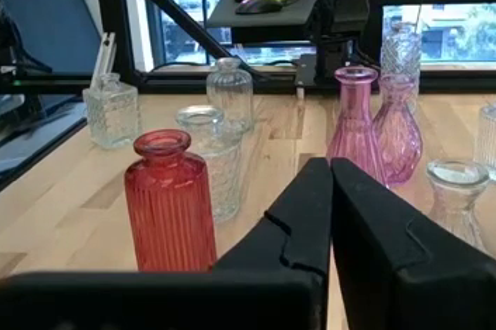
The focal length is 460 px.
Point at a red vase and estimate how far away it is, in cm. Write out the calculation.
Position in the image: (165, 180)
Opposite edges: (128, 206), (208, 197)
Span in the image = √((208 − 128)² + (206 − 197)²) = 81 px
Physical span ≈ 4.8 cm
Depth = focal length × physical span ÷ span in the image = 460 × 4.8 ÷ 81 = 27.3 cm
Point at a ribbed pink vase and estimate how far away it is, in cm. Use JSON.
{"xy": [353, 145], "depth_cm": 38.3}
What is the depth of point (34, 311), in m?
0.036
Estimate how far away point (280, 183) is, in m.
0.489
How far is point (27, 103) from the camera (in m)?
0.829
